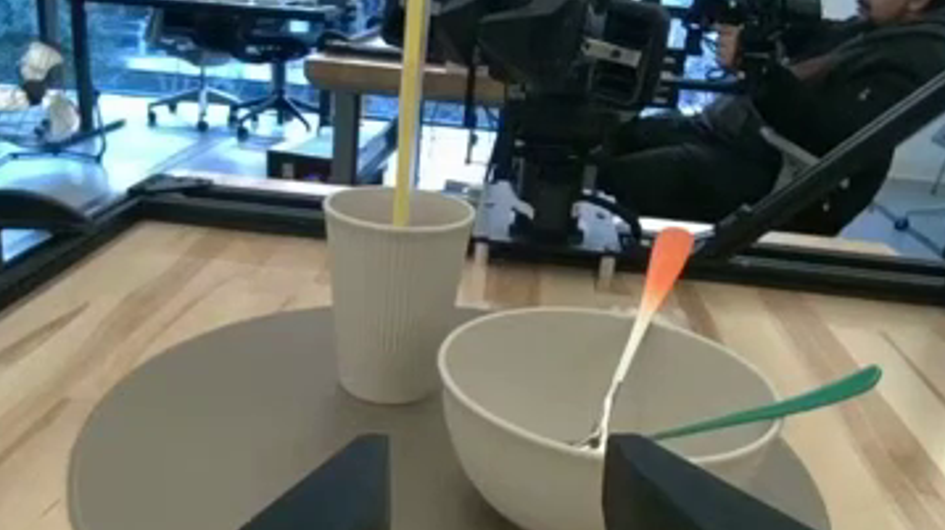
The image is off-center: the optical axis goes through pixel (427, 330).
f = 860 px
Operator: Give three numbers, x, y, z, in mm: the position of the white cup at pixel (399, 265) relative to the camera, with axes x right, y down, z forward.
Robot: (-13, -34, 449)
